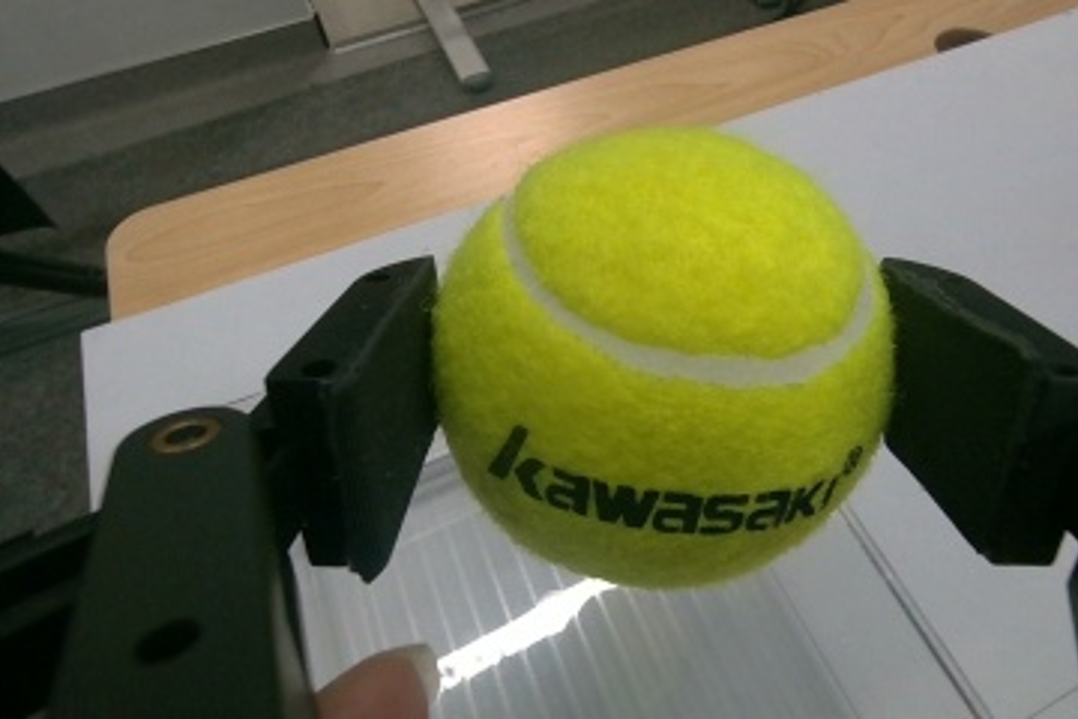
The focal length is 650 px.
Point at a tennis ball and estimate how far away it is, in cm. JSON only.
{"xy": [663, 319], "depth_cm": 8.1}
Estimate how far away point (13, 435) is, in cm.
104.8
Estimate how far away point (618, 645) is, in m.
0.22
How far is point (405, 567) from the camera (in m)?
0.23
